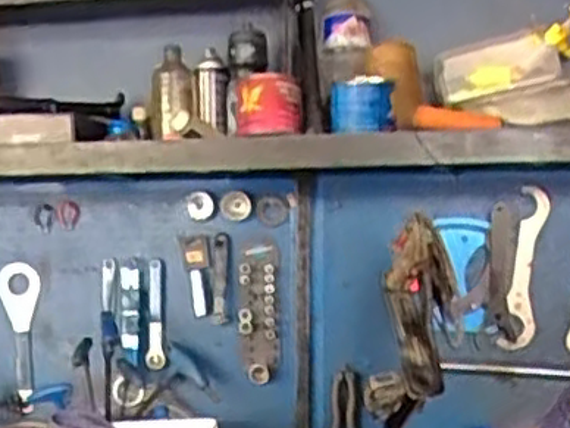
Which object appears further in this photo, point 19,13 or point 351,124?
point 19,13

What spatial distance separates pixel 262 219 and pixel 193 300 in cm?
18.8

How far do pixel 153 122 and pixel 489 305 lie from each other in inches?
25.15

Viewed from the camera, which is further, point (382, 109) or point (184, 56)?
point (184, 56)

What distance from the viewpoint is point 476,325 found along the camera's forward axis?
1.478 meters

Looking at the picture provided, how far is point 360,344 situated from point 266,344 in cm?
16.2

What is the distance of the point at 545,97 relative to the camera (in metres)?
1.455

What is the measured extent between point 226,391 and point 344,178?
0.421 metres

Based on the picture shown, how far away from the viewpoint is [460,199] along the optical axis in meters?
1.504

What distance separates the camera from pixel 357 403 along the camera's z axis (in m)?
1.501

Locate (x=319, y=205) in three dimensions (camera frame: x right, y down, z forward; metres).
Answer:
(0.059, -0.014, 1.534)

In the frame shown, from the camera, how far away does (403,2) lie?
1.554 metres

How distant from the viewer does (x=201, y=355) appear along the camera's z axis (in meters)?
1.532

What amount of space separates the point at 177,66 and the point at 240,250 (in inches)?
12.97

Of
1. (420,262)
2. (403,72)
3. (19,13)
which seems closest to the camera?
(420,262)

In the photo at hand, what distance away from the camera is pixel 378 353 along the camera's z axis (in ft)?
4.976

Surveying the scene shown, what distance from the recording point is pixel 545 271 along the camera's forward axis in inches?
58.71

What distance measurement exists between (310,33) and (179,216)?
38.3cm

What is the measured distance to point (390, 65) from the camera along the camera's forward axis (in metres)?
1.415

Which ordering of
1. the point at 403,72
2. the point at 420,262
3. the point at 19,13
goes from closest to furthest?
the point at 420,262 < the point at 403,72 < the point at 19,13

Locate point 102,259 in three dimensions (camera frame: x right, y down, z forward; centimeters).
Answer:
(-33.3, 8.2, 158.4)

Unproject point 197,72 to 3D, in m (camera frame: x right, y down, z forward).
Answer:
(-0.147, -0.235, 1.493)

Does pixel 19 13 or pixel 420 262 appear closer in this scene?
pixel 420 262
